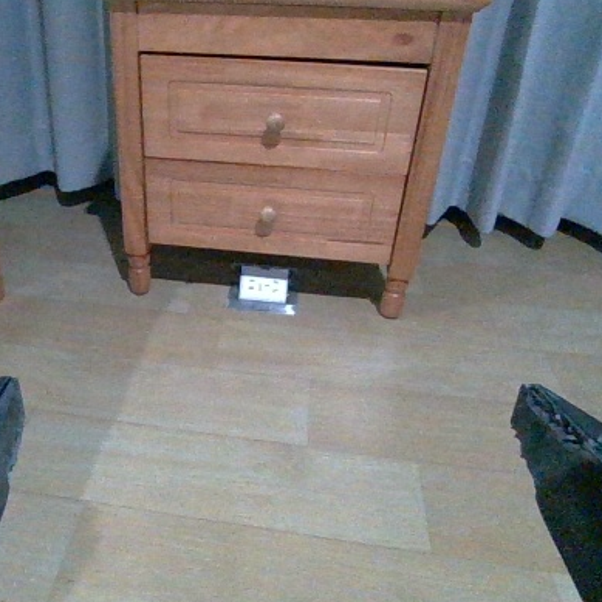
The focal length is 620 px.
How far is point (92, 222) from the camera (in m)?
1.261
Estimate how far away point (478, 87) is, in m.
1.076
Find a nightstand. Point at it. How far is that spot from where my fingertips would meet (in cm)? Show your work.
Where the fingertips would meet: pixel (264, 405), depth ≈ 10.2 cm
Nightstand: pixel (283, 95), depth ≈ 83.1 cm
Forward = object depth - fingertip depth = 83.1 - 10.2 = 72.9 cm
Right of the fingertips ≈ 9.1 cm
Down from the fingertips ≈ -26.3 cm
Distance = √(forward² + right² + down²) = √(72.9² + 9.1² + (-26.3)²) = 78.0 cm
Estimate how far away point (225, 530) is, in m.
0.666
